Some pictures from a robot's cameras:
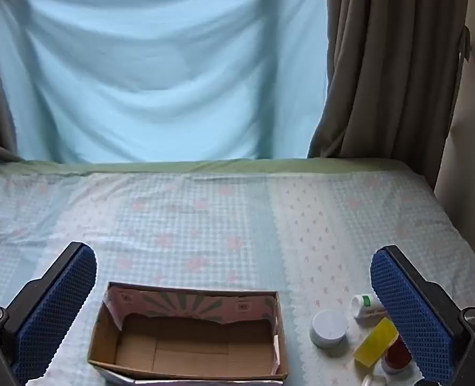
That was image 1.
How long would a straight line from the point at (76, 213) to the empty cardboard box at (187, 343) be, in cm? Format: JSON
{"value_cm": 51}

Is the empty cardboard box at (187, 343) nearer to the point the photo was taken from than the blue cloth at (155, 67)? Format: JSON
{"value": true}

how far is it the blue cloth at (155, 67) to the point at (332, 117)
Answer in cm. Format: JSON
{"value_cm": 63}

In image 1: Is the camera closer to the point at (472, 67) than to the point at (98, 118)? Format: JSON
{"value": true}

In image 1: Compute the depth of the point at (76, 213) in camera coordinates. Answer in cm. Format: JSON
{"value_cm": 85}

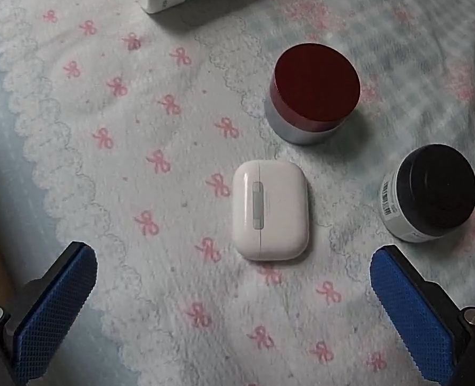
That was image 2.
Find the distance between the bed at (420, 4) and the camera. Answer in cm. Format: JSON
{"value_cm": 24}

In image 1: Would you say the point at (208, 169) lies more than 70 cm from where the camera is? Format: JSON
{"value": true}

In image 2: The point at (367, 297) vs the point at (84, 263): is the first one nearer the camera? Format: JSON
{"value": false}

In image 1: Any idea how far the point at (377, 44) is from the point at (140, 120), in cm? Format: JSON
{"value_cm": 87}

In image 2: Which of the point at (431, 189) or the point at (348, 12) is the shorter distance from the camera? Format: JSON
{"value": "point at (431, 189)"}

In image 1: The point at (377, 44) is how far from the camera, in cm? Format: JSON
{"value_cm": 81}

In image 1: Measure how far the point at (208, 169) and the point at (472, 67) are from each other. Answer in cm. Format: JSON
{"value_cm": 93}

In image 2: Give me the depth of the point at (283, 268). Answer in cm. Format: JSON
{"value_cm": 19}

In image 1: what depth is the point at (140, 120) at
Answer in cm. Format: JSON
{"value_cm": 117}

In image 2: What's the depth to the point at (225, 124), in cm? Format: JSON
{"value_cm": 21}

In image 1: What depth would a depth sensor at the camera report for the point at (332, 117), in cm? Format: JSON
{"value_cm": 102}

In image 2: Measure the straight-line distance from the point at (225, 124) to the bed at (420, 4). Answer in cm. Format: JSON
{"value_cm": 23}

